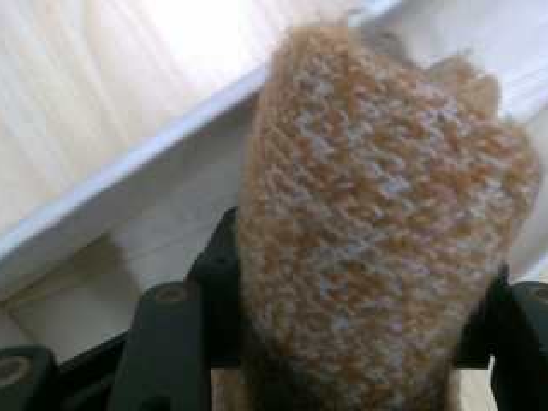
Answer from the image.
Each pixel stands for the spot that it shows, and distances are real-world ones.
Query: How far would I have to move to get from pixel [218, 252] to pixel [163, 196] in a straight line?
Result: 11.9 centimeters
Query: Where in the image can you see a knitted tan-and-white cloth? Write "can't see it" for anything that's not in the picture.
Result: [382, 196]
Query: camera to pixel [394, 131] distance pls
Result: 6.0 centimeters
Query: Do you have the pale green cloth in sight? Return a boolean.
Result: false
